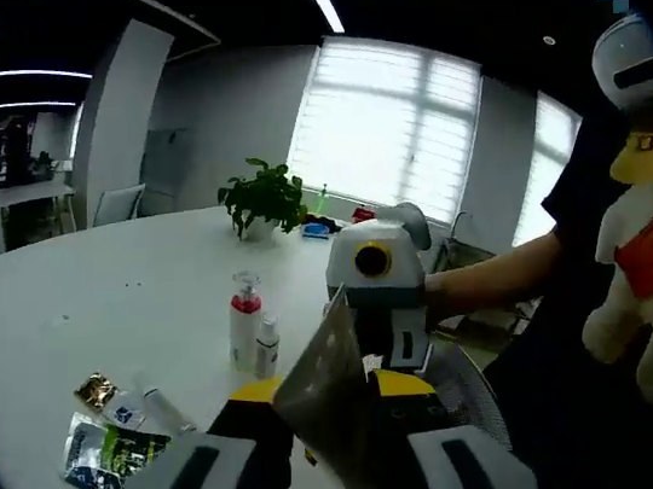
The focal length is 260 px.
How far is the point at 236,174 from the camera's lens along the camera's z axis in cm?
272.7

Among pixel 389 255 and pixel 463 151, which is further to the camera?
pixel 463 151

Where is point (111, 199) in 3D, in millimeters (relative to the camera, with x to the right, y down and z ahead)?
(-1007, -226, 873)

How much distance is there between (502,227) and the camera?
6.839 feet

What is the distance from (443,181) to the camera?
2.251 metres

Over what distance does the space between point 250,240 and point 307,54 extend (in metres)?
2.444

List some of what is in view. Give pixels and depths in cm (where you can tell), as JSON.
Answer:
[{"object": "gold packet", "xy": [94, 389]}, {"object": "potted plant", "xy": [261, 198], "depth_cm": 97.7}, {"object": "pink-collared bottle", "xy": [246, 316], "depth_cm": 34.6}, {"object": "slim tube", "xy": [162, 409], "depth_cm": 22.3}, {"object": "small white bottle", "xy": [266, 344], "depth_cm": 33.9}, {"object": "white table", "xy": [114, 292], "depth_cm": 44.9}]

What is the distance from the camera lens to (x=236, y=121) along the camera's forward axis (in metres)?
2.608

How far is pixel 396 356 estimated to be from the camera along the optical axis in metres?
0.156

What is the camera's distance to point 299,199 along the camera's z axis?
1084mm

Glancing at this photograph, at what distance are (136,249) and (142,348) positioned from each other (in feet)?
1.694

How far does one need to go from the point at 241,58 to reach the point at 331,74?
4.076ft

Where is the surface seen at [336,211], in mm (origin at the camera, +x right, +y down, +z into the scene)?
(103, -330, 2568)

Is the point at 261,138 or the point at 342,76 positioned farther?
the point at 261,138

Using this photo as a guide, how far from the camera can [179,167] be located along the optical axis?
9.531ft

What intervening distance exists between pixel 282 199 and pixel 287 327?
23.70 inches

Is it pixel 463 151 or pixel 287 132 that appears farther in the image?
pixel 287 132

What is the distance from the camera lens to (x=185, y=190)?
2.937m
